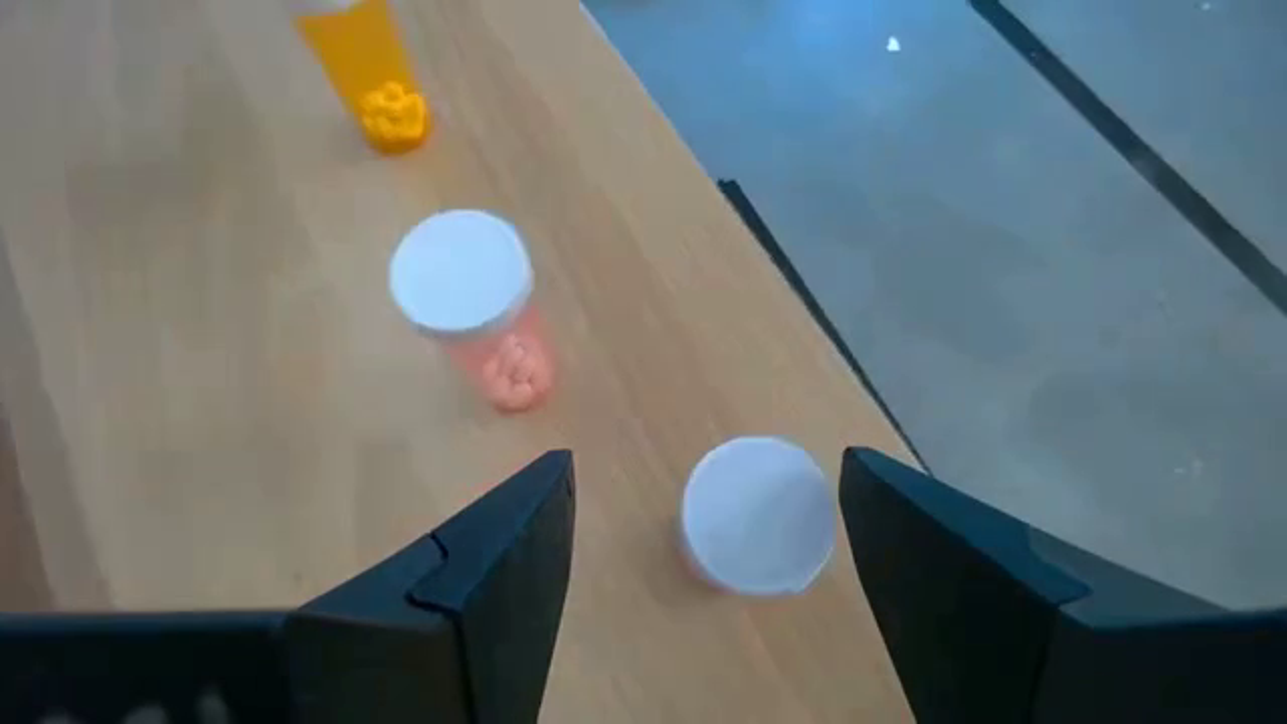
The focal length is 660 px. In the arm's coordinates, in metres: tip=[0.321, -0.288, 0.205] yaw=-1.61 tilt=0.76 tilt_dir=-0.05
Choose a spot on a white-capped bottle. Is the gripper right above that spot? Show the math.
White-capped bottle: pixel (759, 515)
Spot straight below the gripper: (718, 476)
Offset right in the picture ≈ 0.007 m
Offset up in the picture ≈ -0.007 m
Picture right, in the arm's axes = (cos(yaw), sin(yaw)) = (cos(-1.61), sin(-1.61)) = (-0.039, -0.999)
Picture up, in the arm's axes = (-sin(yaw), cos(yaw)) = (0.999, -0.039)
Move = offset right × picture right + offset up × picture up = 0.007 × (-0.039, -0.999) + (-0.007) × (0.999, -0.039) = (-0.007, -0.007) m
Goal = tip + move = (0.321, -0.288) + (-0.007, -0.007) = (0.314, -0.295) m
Length of the move = √((-0.007)² + (-0.007)²) = 0.010 m
Lined up (within 0.02 m)? 0.010 < 0.02, so yes
